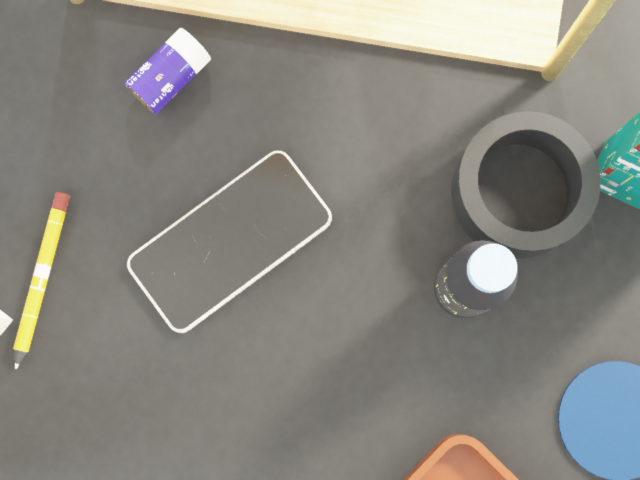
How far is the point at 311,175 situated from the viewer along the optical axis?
81.2 centimetres

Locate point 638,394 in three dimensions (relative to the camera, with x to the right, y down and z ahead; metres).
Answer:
(0.238, 0.116, 0.785)

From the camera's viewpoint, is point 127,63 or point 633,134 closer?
point 633,134

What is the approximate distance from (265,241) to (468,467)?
22.7 centimetres

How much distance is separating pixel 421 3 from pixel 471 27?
43mm

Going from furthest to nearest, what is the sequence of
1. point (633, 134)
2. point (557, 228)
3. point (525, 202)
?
point (525, 202)
point (557, 228)
point (633, 134)

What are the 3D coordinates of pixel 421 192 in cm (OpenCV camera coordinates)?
(7.9, -3.7, 81.0)

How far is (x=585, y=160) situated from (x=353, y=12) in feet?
0.70

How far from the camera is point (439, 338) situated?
795mm

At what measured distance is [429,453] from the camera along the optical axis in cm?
77.8

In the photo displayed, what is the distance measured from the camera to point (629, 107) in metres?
0.82

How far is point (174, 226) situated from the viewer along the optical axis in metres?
0.80

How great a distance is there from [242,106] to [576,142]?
10.09 inches

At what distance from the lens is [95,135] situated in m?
0.82

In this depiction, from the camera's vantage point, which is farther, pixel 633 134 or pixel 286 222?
pixel 286 222

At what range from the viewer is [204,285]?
31.19 inches

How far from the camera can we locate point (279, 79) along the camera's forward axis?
0.82 metres
